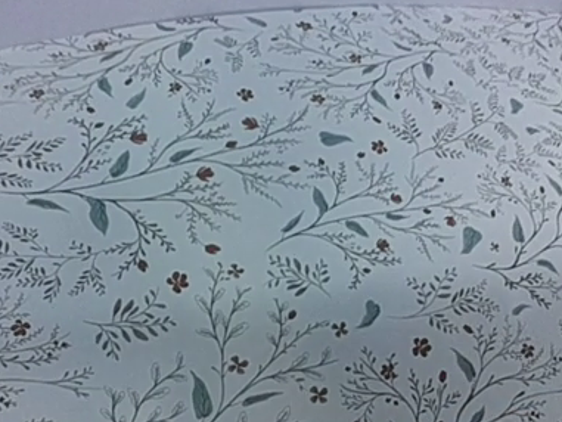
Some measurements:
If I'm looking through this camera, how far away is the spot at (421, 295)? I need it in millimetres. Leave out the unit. 403
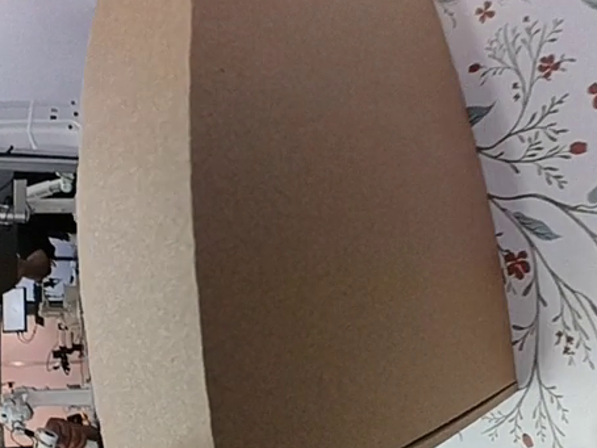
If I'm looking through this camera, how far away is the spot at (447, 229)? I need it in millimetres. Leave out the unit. 179
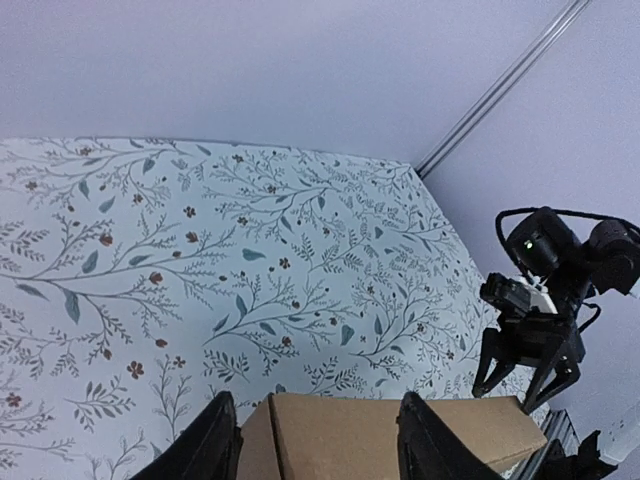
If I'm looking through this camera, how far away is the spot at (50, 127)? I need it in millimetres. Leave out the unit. 341
